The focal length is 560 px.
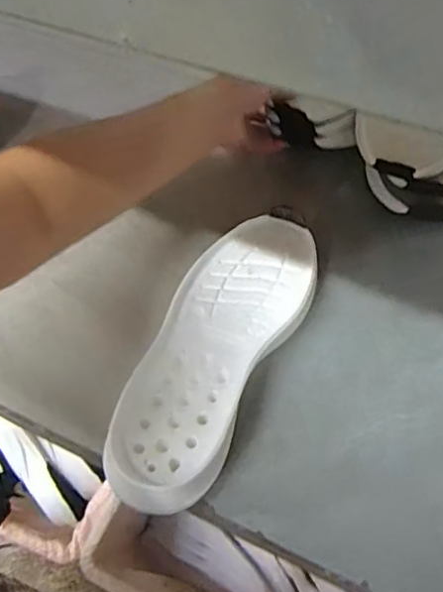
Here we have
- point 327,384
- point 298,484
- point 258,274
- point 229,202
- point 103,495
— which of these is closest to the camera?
point 298,484

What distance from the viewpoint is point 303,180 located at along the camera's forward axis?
1.892ft

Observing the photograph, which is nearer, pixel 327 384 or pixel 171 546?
pixel 327 384

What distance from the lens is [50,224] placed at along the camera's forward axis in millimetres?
413

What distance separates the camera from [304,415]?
444 millimetres

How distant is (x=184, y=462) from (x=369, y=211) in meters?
0.312

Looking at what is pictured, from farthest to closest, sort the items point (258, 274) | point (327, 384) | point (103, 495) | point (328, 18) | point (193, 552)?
point (193, 552) → point (103, 495) → point (258, 274) → point (327, 384) → point (328, 18)

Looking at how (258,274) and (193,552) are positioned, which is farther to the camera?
(193,552)

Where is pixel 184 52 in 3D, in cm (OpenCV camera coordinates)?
(-0.7, -4.6, 10.9)

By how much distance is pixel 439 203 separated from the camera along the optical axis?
0.523 meters

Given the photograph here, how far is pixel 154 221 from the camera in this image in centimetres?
56.7

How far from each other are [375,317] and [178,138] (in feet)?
0.760

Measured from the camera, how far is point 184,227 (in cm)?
56.8

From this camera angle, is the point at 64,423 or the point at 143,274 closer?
the point at 64,423

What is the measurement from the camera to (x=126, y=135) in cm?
46.8

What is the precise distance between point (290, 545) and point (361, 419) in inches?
4.49

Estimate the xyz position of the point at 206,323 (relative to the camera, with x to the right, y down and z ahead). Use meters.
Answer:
(-0.013, 0.024, 0.472)

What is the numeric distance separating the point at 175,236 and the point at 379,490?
0.297 m

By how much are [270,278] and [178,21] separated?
0.404 meters

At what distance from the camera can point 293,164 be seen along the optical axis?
22.81 inches

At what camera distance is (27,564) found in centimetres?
122.5

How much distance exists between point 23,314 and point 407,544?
1.212 ft

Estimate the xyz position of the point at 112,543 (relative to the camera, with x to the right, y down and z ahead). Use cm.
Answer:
(-19.7, 44.9, 98.2)
